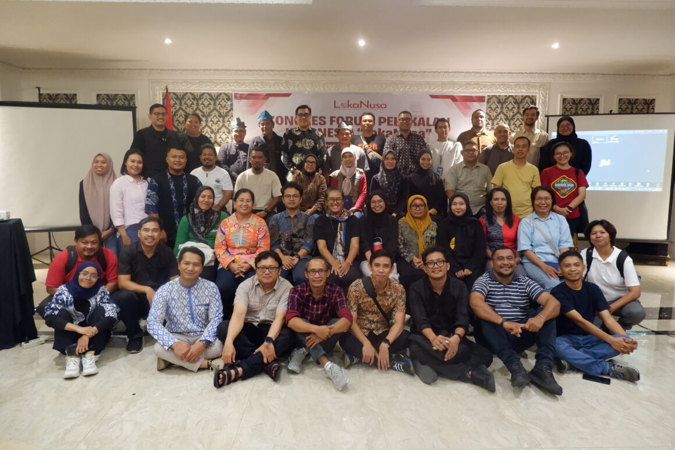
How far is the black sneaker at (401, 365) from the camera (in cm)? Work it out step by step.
Edges: (390, 362), (414, 370)
True size across the line of sight ≈ 17.4 cm
Size in pixels = √((414 − 390)² + (370 − 362)²) = 25 px
Focal length ≈ 430 px
Depth = focal length × true size / size in pixels = 430 × 17.4 / 25 = 299.3 cm
